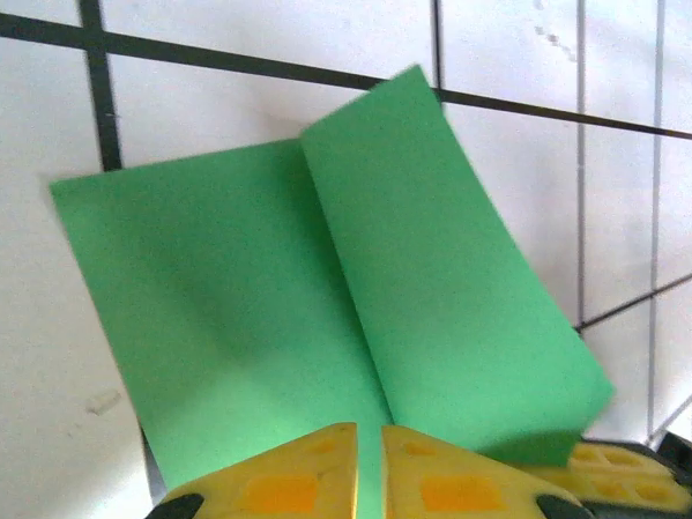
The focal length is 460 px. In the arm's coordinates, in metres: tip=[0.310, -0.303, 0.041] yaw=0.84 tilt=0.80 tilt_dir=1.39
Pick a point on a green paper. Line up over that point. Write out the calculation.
Green paper: pixel (484, 369)
Going straight down, the gripper lands at: (283, 405)
Error right in the picture ≈ 0.034 m
Error up in the picture ≈ 0.012 m
Picture right, in the arm's axes = (cos(yaw), sin(yaw)) = (cos(0.84), sin(0.84)) = (0.667, 0.745)
Picture up, in the arm's axes = (-sin(yaw), cos(yaw)) = (-0.745, 0.667)
Move = error right * picture right + error up * picture up = 0.034 * (0.667, 0.745) + 0.012 * (-0.745, 0.667) = (0.014, 0.033) m
Goal = tip + move = (0.310, -0.303) + (0.014, 0.033) = (0.324, -0.270) m
Distance to move = sqrt(0.014^2 + 0.033^2) = 0.036 m
Lined up before the move (within 0.02 m)? 0.036 >= 0.02, so no
